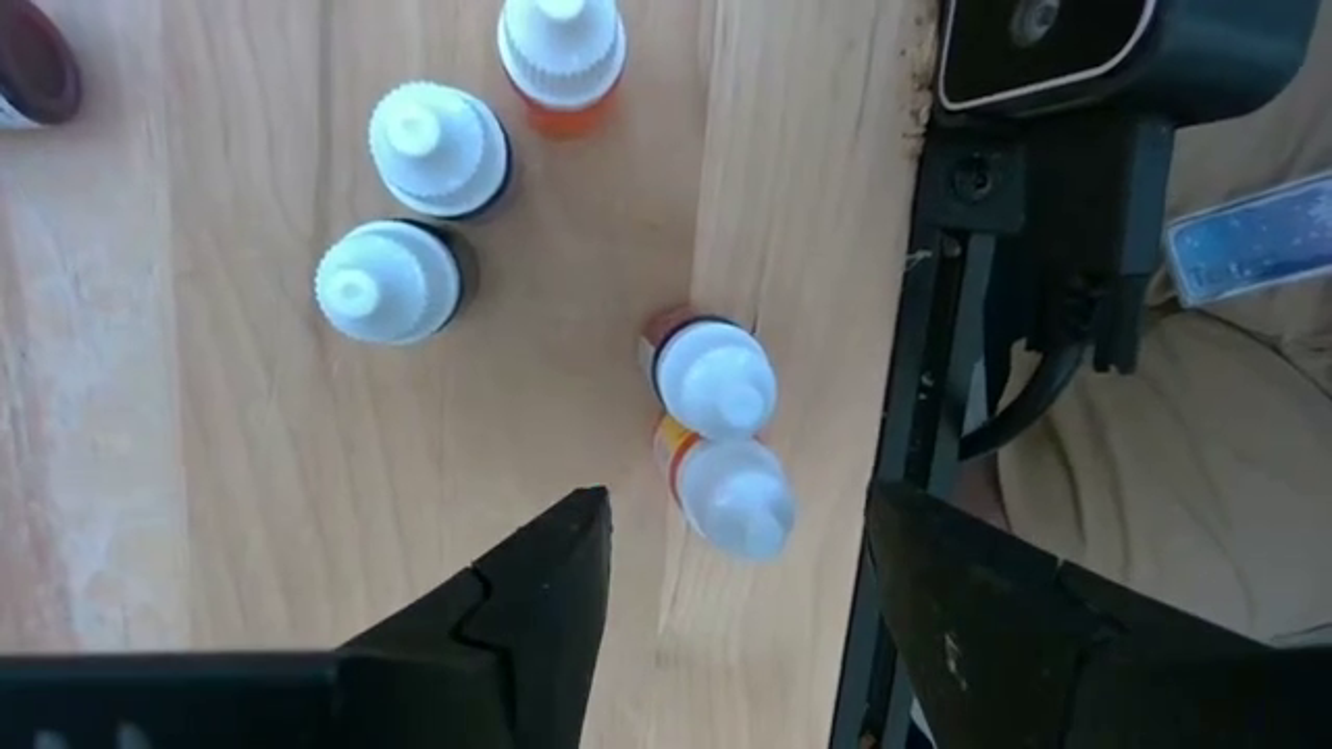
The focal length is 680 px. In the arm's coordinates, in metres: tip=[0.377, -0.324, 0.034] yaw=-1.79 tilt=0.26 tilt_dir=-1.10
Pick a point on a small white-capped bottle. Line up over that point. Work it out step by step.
Small white-capped bottle: pixel (442, 152)
Spot straight below the gripper: (733, 499)
Error right in the picture ~ -0.041 m
Error up in the picture ~ 0.051 m
Picture right, in the arm's axes = (cos(yaw), sin(yaw)) = (cos(-1.79), sin(-1.79)) = (-0.217, -0.976)
Picture up, in the arm's axes = (-sin(yaw), cos(yaw)) = (0.976, -0.217)
Move = error right * picture right + error up * picture up = -0.041 * (-0.217, -0.976) + 0.051 * (0.976, -0.217) = (0.059, 0.029) m
Target = tip + move = (0.377, -0.324) + (0.059, 0.029) = (0.436, -0.295) m
Length of the move = sqrt(0.059**2 + 0.029**2) = 0.066 m
Already lined up (within 0.02 m)? 0.066 >= 0.02, so no
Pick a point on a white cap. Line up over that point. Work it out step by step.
White cap: pixel (386, 277)
Spot straight below the gripper: (733, 499)
Error right in the picture ~ -0.049 m
Error up in the picture ~ 0.036 m
Picture right, in the arm's axes = (cos(yaw), sin(yaw)) = (cos(-1.79), sin(-1.79)) = (-0.217, -0.976)
Picture up, in the arm's axes = (-sin(yaw), cos(yaw)) = (0.976, -0.217)
Move = error right * picture right + error up * picture up = -0.049 * (-0.217, -0.976) + 0.036 * (0.976, -0.217) = (0.046, 0.040) m
Target = tip + move = (0.377, -0.324) + (0.046, 0.040) = (0.423, -0.284) m
Length of the move = sqrt(0.046**2 + 0.040**2) = 0.061 m
Already lined up (within 0.02 m)? 0.061 >= 0.02, so no
